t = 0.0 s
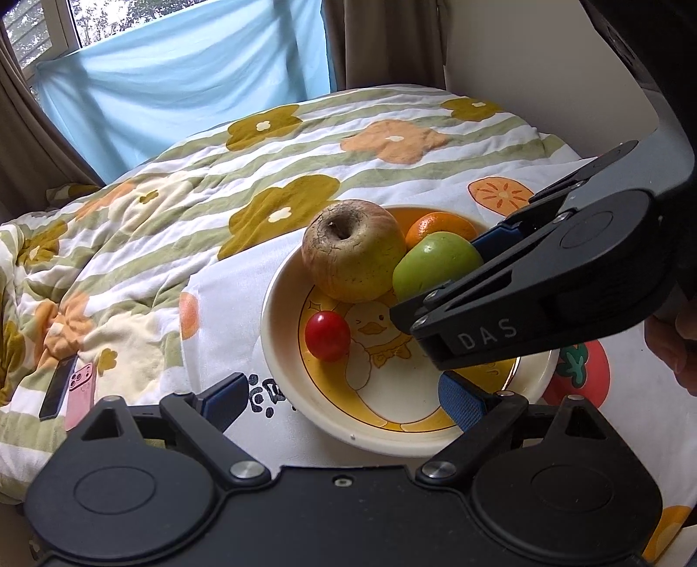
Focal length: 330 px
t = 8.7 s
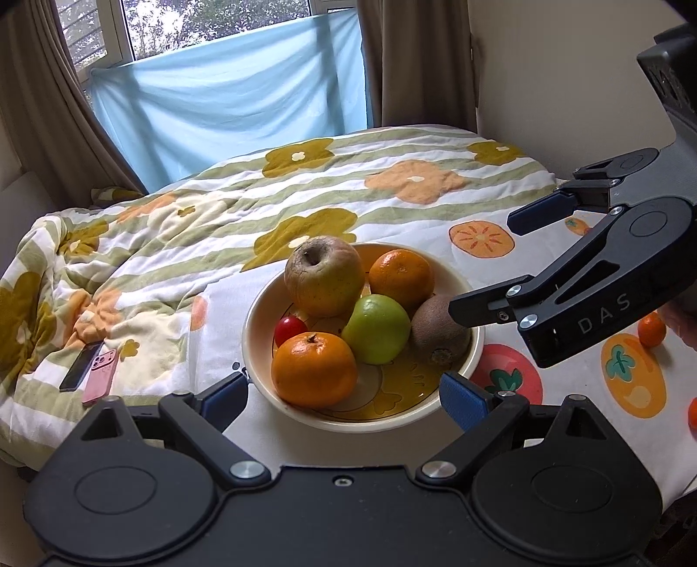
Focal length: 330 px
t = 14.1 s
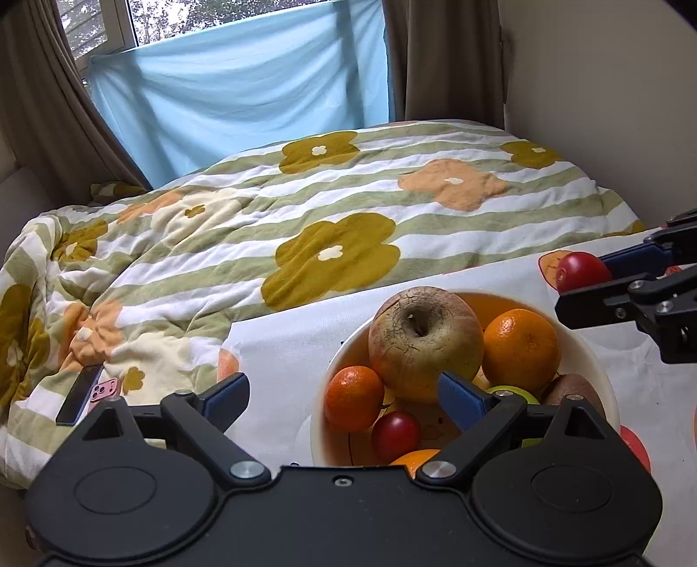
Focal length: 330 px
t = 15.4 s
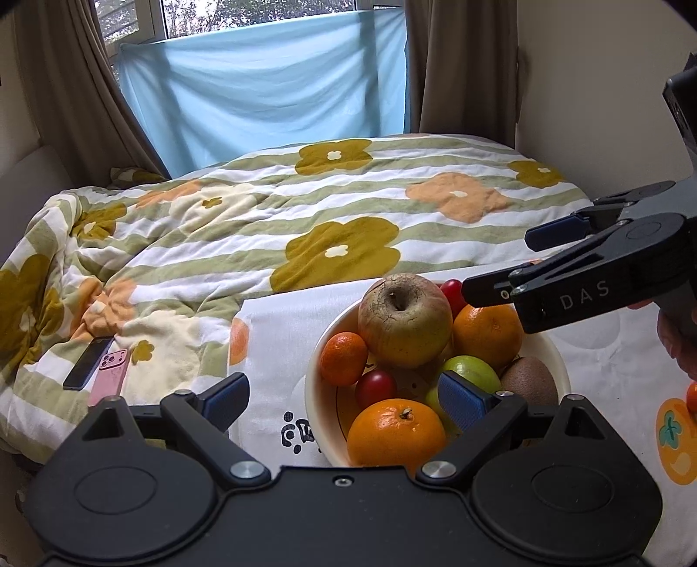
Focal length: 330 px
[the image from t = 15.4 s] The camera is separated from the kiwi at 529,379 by 19.8 cm.
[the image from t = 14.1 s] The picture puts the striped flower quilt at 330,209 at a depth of 73.3 cm.
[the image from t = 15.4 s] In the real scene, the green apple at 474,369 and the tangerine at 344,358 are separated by 9.0 cm, point to point.
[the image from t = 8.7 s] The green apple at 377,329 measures 4.6 cm across.
